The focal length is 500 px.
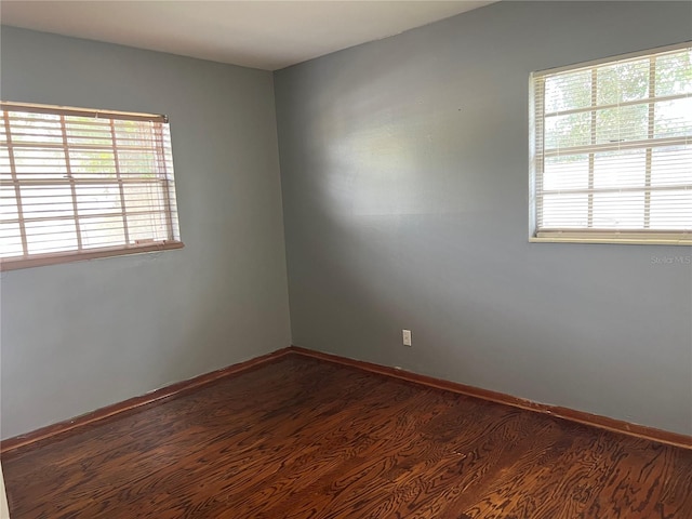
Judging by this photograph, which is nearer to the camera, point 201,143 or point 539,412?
point 539,412

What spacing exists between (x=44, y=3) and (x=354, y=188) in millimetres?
2120

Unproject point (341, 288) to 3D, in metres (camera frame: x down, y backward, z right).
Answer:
(0.23, -3.96, -0.04)

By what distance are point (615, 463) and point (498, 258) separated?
1.22 m

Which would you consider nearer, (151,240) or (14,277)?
(14,277)

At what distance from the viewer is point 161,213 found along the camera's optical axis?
354cm

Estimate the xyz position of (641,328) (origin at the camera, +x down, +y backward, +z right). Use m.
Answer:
(0.35, -2.58, 1.53)

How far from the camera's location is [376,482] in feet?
7.68

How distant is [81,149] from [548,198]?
282 cm

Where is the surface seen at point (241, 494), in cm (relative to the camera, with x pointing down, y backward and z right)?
(108, -230, -48)

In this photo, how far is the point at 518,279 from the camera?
2.96 metres

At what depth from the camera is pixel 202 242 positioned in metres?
3.73

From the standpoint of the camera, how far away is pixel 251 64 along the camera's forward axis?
3842 millimetres

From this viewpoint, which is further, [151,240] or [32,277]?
[151,240]

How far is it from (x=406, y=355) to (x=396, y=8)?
7.38 feet

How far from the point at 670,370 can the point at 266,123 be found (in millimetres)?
3245

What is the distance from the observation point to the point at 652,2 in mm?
2350

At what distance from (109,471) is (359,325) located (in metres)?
1.95

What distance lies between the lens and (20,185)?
2850 millimetres

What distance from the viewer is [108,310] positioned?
128 inches

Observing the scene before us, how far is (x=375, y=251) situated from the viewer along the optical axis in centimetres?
366
